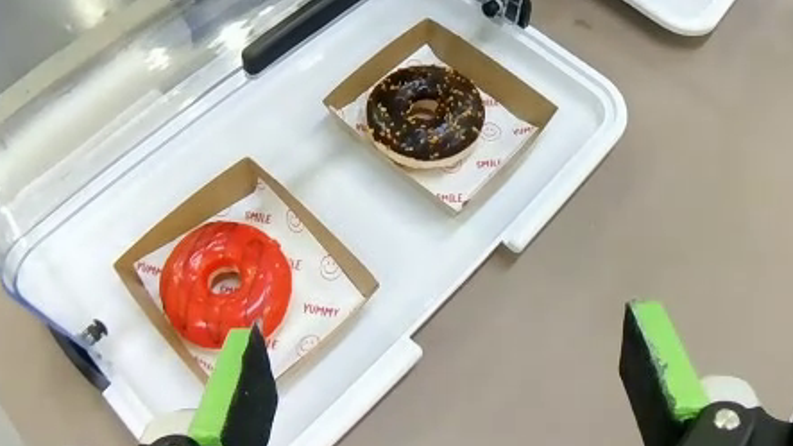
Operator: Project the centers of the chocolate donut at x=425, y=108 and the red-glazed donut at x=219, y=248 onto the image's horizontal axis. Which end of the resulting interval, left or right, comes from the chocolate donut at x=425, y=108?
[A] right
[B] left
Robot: A
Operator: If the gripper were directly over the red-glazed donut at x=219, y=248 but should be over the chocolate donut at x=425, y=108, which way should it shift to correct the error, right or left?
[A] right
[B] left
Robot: A
